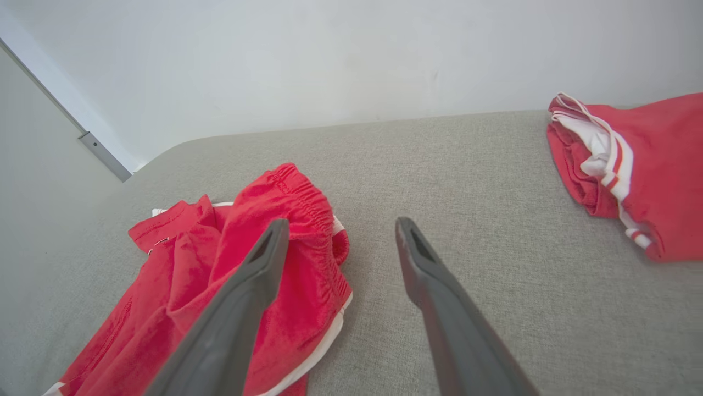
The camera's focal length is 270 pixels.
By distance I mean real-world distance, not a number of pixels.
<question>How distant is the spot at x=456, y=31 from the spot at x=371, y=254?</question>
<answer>Around 38.1 cm, point to point.</answer>
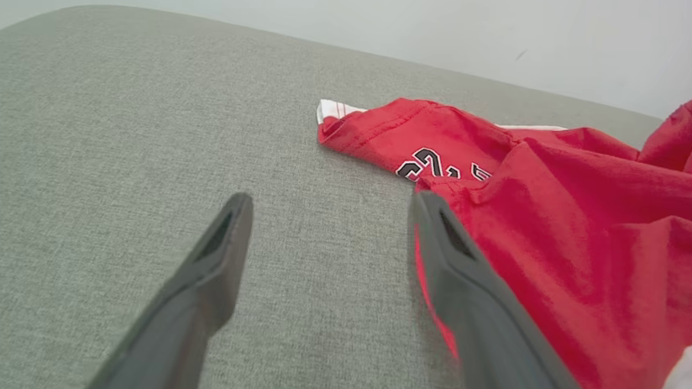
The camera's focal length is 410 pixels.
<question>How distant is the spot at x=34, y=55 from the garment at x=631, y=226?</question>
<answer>Around 41.5 cm, point to point.</answer>
